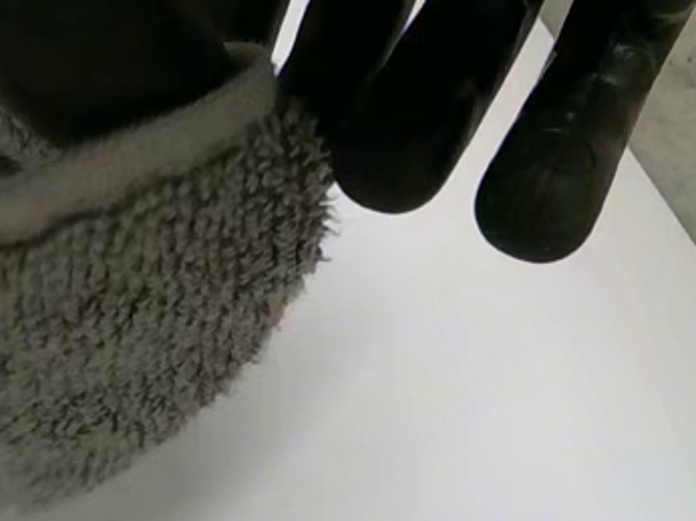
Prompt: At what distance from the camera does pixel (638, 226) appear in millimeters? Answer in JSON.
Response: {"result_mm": 606}

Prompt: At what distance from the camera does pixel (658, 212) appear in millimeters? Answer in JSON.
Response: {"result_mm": 637}

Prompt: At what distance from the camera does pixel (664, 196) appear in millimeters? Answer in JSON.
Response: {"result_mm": 661}

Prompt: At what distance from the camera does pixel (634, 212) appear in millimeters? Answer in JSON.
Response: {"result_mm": 613}

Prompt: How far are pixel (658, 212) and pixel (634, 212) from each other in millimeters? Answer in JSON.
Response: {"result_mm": 35}

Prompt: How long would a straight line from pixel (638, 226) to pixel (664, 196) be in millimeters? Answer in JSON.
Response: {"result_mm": 74}

